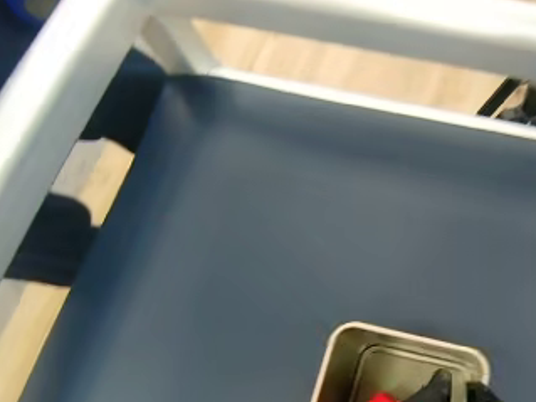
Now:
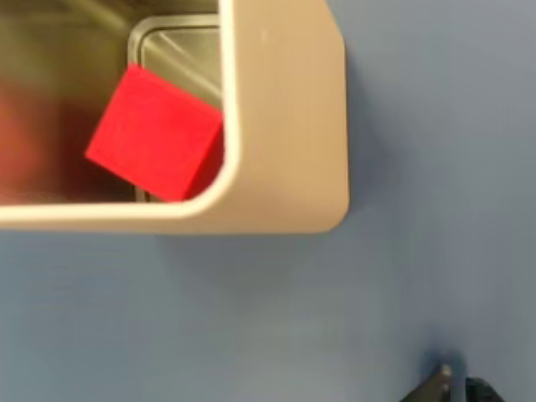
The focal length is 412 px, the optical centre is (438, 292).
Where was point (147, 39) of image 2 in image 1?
[373, 349]
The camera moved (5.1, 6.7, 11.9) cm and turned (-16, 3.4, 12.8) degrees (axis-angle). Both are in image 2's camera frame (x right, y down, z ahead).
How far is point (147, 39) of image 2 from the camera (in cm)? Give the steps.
Same point in image 1: (373, 349)
Lens distortion: small
Without the rotation = (373, 349) rotated by (16, -3.4, -12.8) degrees = (350, 250)
Disparity in y = 250 - 39 = 211 px
Pixels from centre = 250 - 292 = -42 px
Depth = (focal length * move down - pixels from centre * move ahead) / disparity = (412 * 6.7 - (-42) * 11.9) / 211 = (2760.4 - (-499.8)) / 211 = 3260.2 / 211 = 15.5 cm
